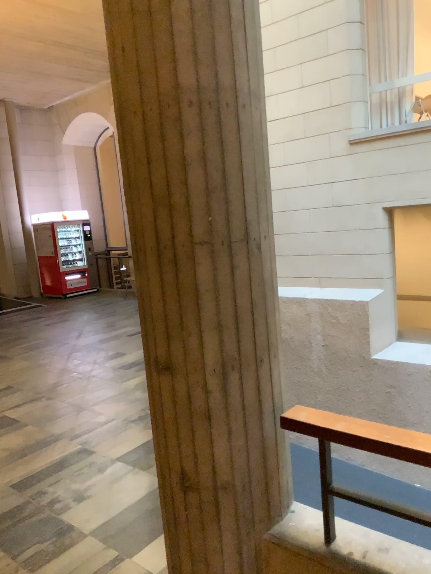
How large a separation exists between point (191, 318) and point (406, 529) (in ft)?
3.42

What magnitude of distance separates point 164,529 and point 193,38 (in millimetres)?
1749

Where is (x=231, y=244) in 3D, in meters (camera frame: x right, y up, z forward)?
(0.06, 0.12, 1.57)

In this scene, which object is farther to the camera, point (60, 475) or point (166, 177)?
point (60, 475)

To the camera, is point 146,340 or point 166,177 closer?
point 166,177

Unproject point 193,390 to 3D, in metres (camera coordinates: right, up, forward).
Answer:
(-0.07, -0.37, 1.62)

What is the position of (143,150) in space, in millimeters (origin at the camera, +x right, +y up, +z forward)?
(-231, 427, 1554)

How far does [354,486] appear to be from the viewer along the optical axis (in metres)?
1.66

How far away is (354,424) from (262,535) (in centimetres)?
58

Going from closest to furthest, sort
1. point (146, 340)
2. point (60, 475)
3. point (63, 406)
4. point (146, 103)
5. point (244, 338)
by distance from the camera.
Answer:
point (146, 103) < point (244, 338) < point (146, 340) < point (60, 475) < point (63, 406)

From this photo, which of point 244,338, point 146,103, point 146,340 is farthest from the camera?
point 146,340

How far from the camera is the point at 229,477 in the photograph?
1.65m

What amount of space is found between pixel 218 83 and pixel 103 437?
2963 millimetres

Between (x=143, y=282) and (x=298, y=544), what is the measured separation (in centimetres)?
105

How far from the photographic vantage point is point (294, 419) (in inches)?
64.0

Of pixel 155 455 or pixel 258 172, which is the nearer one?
pixel 258 172

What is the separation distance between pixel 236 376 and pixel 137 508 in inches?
60.2

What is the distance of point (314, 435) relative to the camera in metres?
1.58

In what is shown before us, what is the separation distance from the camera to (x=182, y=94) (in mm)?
1481

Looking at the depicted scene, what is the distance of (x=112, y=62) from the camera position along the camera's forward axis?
5.27 ft

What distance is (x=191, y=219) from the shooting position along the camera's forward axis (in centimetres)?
153

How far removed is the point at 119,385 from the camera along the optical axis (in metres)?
4.76

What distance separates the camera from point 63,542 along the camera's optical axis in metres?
2.46
